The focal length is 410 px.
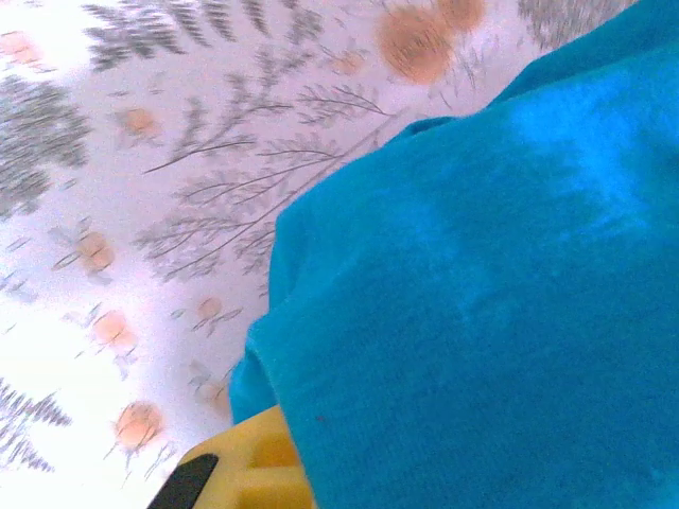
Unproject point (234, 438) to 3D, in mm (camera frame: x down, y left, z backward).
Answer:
(31, 18, -69)

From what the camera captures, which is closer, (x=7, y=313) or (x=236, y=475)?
(x=236, y=475)

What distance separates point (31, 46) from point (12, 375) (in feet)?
0.472

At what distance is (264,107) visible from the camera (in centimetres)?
20.7

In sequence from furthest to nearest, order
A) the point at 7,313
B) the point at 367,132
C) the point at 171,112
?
the point at 367,132
the point at 171,112
the point at 7,313

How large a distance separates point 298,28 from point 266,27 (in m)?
0.017

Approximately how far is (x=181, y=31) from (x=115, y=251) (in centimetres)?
11.2

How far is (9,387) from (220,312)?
8.8 centimetres

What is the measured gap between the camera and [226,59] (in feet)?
0.671

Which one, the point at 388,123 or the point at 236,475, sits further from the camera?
the point at 388,123

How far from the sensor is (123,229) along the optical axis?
0.184 m

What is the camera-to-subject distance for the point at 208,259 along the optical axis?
192 millimetres

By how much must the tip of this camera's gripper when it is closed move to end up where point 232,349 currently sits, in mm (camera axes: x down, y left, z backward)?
(9, 53, -96)

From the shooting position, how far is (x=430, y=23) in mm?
236

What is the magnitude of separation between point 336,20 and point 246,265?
14.1cm

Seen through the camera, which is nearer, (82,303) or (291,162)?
(82,303)

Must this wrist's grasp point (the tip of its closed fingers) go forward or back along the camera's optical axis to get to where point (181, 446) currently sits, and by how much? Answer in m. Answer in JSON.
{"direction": "forward", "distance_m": 0.087}

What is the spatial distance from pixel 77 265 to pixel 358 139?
0.475ft

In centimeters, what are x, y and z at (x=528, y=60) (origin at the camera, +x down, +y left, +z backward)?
(-11.9, -11.4, -25.1)

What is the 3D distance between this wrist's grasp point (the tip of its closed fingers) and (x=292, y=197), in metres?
0.130

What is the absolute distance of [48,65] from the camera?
0.604 ft

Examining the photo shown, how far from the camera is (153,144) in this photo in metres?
0.191

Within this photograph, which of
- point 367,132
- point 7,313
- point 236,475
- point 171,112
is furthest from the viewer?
point 367,132

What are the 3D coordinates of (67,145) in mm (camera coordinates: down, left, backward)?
(-49, 123, -182)

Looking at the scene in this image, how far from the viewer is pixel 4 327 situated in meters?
0.169

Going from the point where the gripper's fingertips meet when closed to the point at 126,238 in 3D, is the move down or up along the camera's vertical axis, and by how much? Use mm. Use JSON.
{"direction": "up", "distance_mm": 42}

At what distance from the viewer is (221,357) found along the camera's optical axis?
0.619ft
